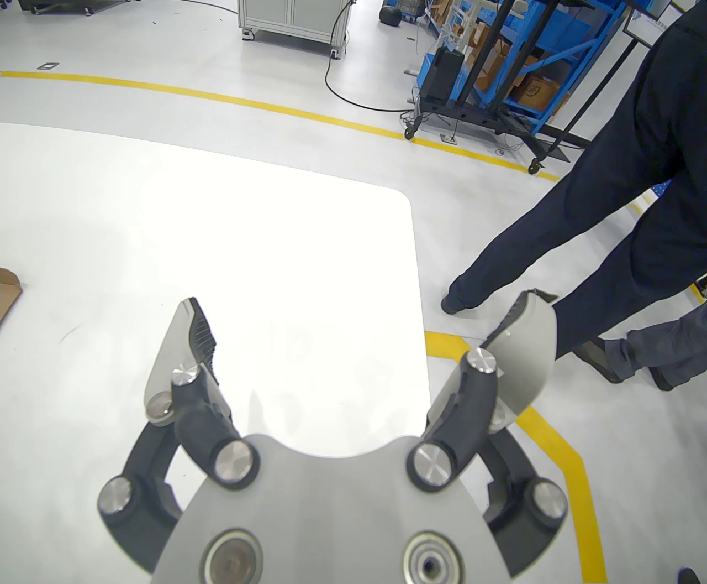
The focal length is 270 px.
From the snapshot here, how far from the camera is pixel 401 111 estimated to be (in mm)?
2010

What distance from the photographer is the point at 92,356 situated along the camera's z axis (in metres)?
0.226

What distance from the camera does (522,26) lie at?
1673 millimetres

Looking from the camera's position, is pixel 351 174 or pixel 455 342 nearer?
pixel 455 342

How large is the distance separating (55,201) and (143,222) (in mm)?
116

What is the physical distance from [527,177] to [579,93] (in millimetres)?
1104

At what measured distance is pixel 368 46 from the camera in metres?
2.809

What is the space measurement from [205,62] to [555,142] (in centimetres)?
294.1

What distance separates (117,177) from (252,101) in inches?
65.95

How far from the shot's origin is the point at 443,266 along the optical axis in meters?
1.194

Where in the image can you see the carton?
(8, 292)

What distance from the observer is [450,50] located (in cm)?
160.4

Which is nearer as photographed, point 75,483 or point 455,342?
point 75,483

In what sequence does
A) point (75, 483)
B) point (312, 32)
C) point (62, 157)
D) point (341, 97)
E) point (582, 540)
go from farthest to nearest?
1. point (312, 32)
2. point (341, 97)
3. point (582, 540)
4. point (62, 157)
5. point (75, 483)

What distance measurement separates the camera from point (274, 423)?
228mm

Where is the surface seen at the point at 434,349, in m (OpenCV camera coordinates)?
(0.334, 0.262, 0.950)

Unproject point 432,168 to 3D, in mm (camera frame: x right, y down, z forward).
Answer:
(557, -676, 1631)

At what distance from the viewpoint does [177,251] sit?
298mm
